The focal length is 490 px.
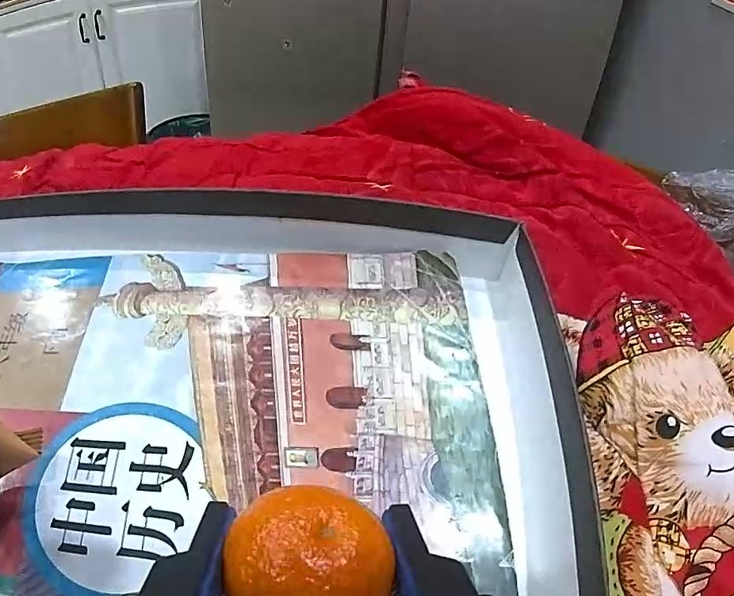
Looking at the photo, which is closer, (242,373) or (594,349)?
(242,373)

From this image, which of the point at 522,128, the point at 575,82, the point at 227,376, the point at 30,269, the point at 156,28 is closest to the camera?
the point at 227,376

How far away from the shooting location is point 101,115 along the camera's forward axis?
1.270 ft

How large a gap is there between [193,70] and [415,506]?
155.3 centimetres

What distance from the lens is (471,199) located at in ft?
1.000

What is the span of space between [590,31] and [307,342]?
1070 mm

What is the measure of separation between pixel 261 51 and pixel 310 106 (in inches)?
6.97

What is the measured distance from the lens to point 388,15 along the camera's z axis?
917mm

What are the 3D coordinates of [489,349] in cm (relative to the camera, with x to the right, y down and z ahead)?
(5.4, 2.1, 21.0)

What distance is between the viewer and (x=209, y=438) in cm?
16.7

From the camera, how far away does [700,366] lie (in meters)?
0.206

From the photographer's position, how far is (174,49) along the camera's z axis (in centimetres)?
130.4

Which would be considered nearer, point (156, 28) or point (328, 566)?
point (328, 566)

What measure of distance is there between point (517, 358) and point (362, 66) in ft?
3.195

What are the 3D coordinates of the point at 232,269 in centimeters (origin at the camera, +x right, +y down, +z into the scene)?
(-6.4, -1.5, 22.8)

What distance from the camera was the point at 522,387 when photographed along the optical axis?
191 mm

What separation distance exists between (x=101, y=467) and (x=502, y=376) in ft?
0.540

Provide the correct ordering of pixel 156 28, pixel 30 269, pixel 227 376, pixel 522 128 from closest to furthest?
pixel 227 376 < pixel 30 269 < pixel 522 128 < pixel 156 28

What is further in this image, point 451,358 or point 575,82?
point 575,82

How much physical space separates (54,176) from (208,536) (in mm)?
306

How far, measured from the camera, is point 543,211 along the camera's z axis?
0.993ft

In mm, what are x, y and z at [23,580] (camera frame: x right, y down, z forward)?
(-117, 93, 115)

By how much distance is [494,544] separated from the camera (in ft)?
0.488
